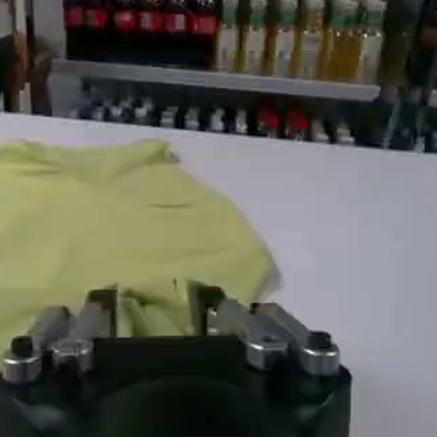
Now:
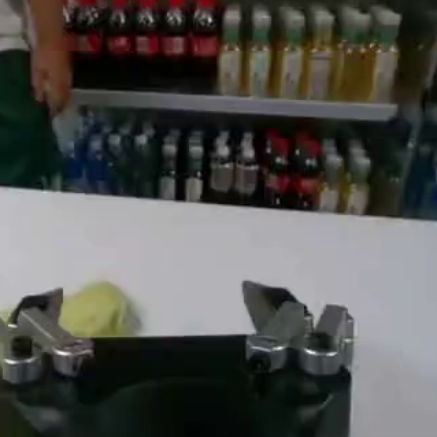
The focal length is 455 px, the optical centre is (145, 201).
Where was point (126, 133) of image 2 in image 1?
[127, 106]
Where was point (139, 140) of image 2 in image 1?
[138, 112]
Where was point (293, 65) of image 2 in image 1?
[286, 44]
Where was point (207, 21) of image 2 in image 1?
[207, 1]
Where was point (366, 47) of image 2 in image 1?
[354, 31]
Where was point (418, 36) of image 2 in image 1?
[402, 24]
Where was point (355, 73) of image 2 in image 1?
[343, 55]
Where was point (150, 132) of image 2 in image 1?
[149, 106]
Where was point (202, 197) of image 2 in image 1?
hidden
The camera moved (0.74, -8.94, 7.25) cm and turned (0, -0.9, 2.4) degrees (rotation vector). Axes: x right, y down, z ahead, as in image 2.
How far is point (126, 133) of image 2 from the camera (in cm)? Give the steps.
Same point in image 1: (127, 106)
Lens distortion: small
Corrected for the turn = (127, 106) rotated by (0, 0.9, -2.4) degrees = (130, 107)
Disparity in y = 107 - 133 = -26 px
Pixels from centre = 107 - 201 = -94 px
Depth = (focal length * move down - pixels from centre * move ahead) / disparity = (455 * (-8.94) - (-94) * 7.25) / (-26) = (-4067.7 - (-681.5)) / (-26) = -3386.2 / (-26) = 130.2 cm
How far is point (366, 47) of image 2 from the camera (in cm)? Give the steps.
Same point in image 1: (354, 31)
Lens distortion: small
Corrected for the turn = (354, 31) rotated by (0, 0.9, -2.4) degrees = (355, 21)
Disparity in y = 21 - 47 = -26 px
Pixels from centre = 21 - 201 = -180 px
Depth = (focal length * move down - pixels from centre * move ahead) / disparity = (455 * (-8.94) - (-180) * 7.25) / (-26) = (-4067.7 - (-1305)) / (-26) = -2762.7 / (-26) = 106.3 cm
